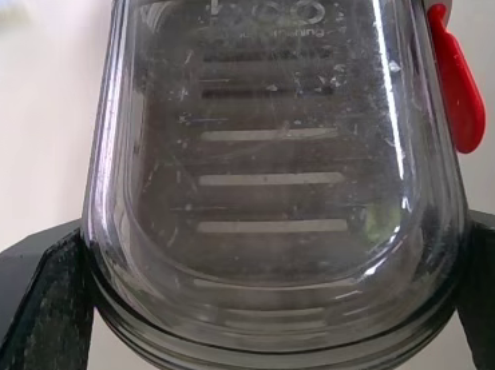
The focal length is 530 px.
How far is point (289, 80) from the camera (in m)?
0.091
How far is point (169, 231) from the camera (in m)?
0.083
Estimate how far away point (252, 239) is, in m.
0.081
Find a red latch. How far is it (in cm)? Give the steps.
Position in the image: (463, 102)
Opposite edges: (445, 7), (473, 148)
Size in the image = √((473 − 445)² + (148 − 7)²) = 144 px
True size ≈ 3.0 cm
Distance from the camera = focal length × true size / size in the image = 530 × 3.0 / 144 = 11.0 cm
